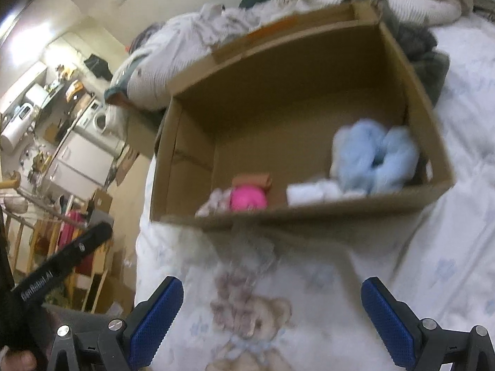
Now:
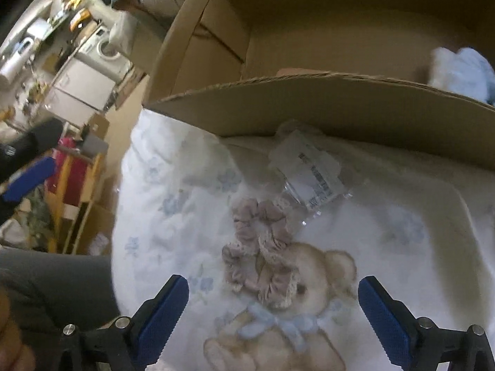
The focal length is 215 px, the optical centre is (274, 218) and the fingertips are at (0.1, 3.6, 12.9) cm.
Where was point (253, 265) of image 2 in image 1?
[230, 312]
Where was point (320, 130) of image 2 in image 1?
[259, 221]
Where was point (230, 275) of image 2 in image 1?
[217, 319]
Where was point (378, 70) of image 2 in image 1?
[300, 161]
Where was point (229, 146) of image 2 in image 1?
[209, 237]
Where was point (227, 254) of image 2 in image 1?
[214, 306]
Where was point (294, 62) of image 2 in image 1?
[245, 162]
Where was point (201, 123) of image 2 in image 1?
[188, 226]
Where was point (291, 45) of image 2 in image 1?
[241, 150]
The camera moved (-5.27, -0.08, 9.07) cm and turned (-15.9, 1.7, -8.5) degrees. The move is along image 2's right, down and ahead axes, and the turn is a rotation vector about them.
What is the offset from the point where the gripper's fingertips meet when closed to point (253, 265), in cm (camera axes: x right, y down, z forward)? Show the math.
Same point in image 1: (230, 312)
Lens distortion: too large to triangulate
Estimated depth ≈ 15.3 cm
Right of the camera = (x − centre x) × depth ÷ focal length = (253 − 274) × 15.3 ÷ 215 = -1.5 cm
Down from the camera = (y − centre y) × depth ÷ focal length = (265 − 218) × 15.3 ÷ 215 = 3.3 cm
Offset = (right, down, depth) − fingertips = (-1.5, 3.3, 15.3) − (0.1, 3.6, 12.9) = (-1.6, -0.3, 2.4) cm
Between the fingers? no
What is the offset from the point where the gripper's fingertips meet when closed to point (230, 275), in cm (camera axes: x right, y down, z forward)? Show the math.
Same point in image 1: (217, 319)
Lens distortion: too large to triangulate
Estimated depth ≈ 15.2 cm
Right of the camera ≈ -3.2 cm
Down from the camera ≈ 4.2 cm
Offset = (right, down, depth) − fingertips = (-3.2, 4.2, 15.2) − (0.1, 3.6, 12.9) = (-3.3, 0.6, 2.3) cm
Between the fingers? no
